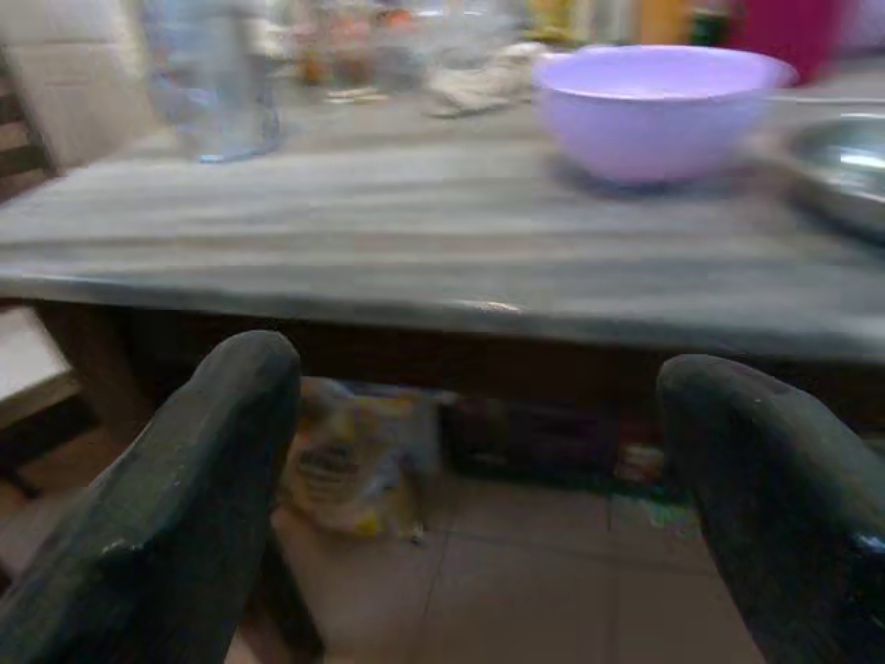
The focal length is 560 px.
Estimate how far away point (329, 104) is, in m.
0.557
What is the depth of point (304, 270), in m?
0.295
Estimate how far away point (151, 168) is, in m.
0.449
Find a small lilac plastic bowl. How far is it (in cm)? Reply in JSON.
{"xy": [689, 132], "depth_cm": 27.8}
